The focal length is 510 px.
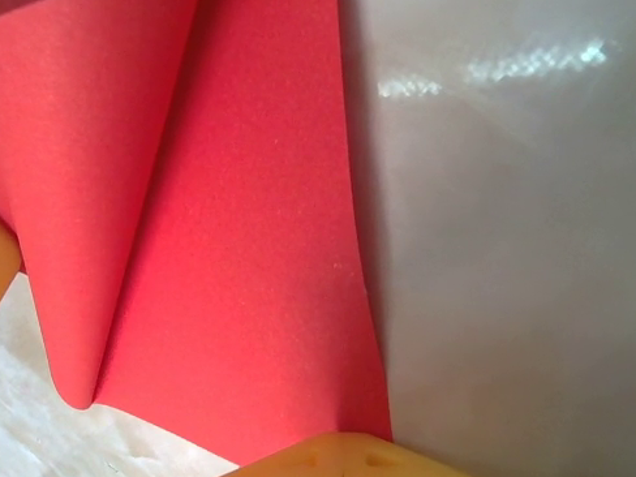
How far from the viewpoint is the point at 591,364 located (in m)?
0.06

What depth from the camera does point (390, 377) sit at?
3.12 inches

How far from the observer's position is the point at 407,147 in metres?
0.07

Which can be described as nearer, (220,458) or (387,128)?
(387,128)

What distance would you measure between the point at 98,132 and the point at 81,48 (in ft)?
0.04

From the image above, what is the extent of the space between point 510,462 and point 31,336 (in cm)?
14.3

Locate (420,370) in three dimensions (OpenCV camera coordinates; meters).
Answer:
(0.015, 0.020, 0.075)

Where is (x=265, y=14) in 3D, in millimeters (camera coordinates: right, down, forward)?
(-7, -28, 66)

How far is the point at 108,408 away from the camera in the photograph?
143mm

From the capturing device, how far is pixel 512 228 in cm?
6.0

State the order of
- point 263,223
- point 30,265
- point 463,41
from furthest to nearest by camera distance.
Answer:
point 30,265, point 263,223, point 463,41

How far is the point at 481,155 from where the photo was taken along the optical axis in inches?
2.35

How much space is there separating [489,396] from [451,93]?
41 mm

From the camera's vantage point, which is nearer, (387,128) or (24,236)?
(387,128)

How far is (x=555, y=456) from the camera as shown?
0.07 m

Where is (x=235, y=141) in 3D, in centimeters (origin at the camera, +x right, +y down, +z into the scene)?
(-1.2, -1.4, 7.6)

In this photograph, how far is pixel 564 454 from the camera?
0.07 meters

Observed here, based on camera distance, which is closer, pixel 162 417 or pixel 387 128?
pixel 387 128

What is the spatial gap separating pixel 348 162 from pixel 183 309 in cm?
4.8

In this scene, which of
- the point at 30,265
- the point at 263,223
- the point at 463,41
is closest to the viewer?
the point at 463,41

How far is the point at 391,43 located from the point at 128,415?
11.9 cm

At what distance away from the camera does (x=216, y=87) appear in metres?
0.07

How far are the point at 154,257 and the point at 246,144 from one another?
0.03 metres
